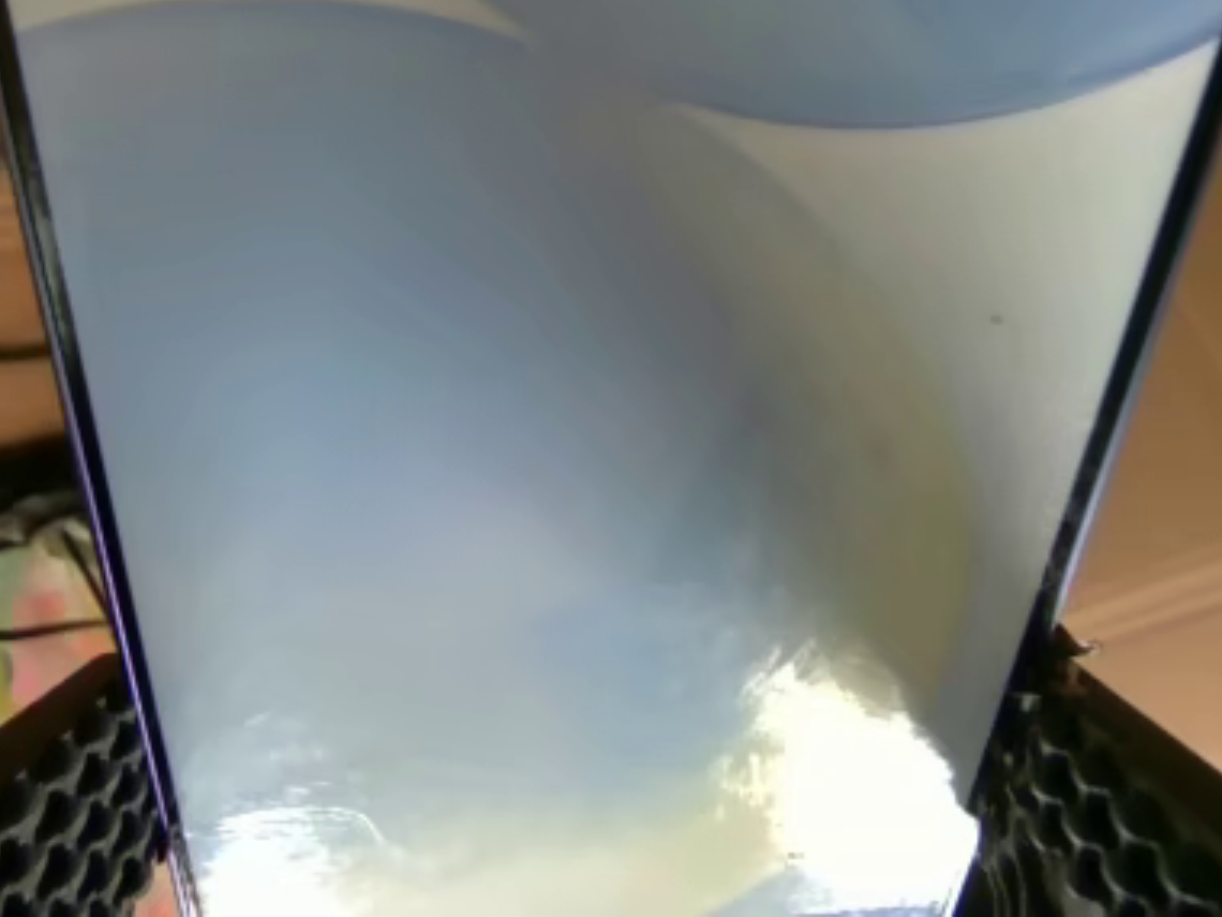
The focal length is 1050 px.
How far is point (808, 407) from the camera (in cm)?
7.3
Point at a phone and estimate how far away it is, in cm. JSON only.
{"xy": [615, 111], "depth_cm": 6.3}
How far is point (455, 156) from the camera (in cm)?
6.5
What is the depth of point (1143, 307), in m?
0.070
